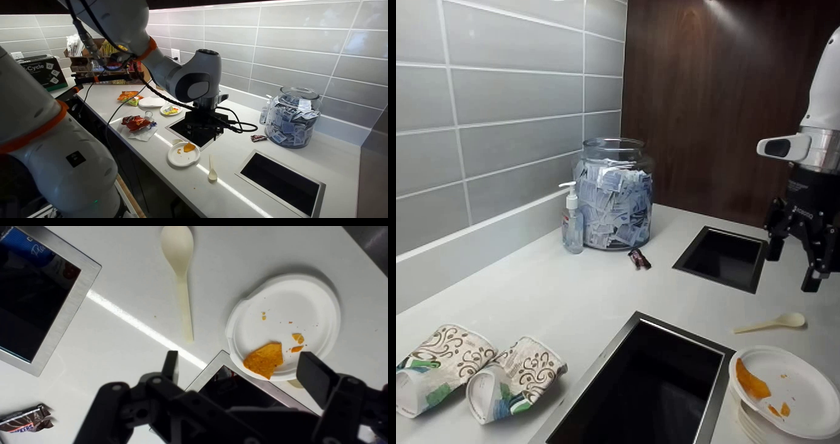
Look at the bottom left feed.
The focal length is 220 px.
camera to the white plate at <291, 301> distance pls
~28.5 centimetres
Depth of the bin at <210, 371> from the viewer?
~32.2 centimetres
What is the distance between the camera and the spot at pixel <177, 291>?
~27.0 centimetres
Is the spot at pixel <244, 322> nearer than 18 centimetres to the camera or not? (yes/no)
No
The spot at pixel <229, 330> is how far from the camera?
~28.2 centimetres
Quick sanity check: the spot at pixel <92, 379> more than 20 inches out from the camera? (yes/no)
No
